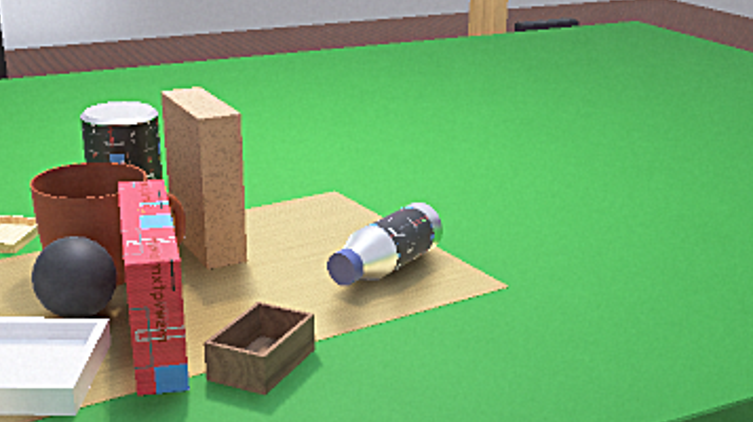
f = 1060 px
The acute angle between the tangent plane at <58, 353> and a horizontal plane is 0°.
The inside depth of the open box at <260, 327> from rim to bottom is 1.1 inches.
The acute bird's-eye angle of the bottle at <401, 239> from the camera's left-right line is 55°.
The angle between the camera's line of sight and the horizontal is 20°.
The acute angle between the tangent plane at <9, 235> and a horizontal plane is 4°.
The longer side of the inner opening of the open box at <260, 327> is 2.8 inches.
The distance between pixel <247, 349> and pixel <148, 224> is 4.8 inches.
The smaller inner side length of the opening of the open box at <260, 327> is 1.7 inches.
